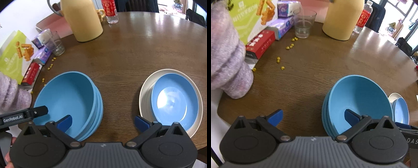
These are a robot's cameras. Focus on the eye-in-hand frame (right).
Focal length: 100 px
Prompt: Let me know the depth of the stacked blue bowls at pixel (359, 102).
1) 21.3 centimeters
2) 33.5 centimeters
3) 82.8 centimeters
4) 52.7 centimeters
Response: 1)

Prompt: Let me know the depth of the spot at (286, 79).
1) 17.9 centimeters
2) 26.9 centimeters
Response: 2)

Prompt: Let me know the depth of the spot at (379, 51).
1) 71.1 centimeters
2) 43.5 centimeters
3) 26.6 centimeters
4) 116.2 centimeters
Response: 2)

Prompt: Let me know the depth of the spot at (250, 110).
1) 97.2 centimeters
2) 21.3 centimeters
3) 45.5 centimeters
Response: 2)

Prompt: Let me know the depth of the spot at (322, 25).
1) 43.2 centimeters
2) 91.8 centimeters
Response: 1)

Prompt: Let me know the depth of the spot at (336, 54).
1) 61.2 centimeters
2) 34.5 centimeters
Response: 2)

